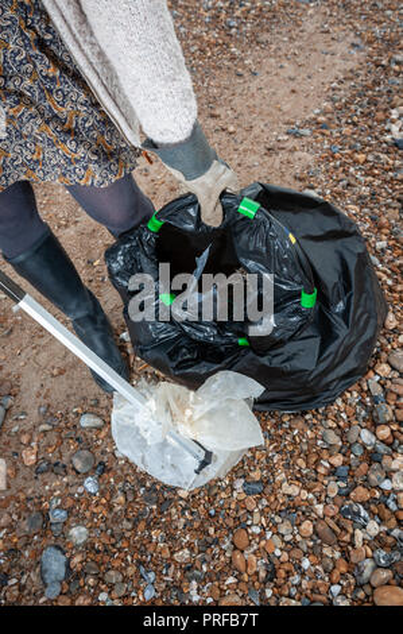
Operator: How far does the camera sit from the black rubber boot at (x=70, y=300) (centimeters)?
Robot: 125.7 cm
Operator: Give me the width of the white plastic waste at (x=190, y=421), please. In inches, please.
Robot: 12.6 in
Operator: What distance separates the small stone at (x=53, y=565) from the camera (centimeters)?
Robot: 113.1 cm
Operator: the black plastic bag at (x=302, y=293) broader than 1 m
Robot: no
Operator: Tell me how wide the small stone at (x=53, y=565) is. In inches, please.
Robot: 2.2 in
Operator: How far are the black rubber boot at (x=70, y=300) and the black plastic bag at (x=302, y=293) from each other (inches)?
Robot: 22.0 in
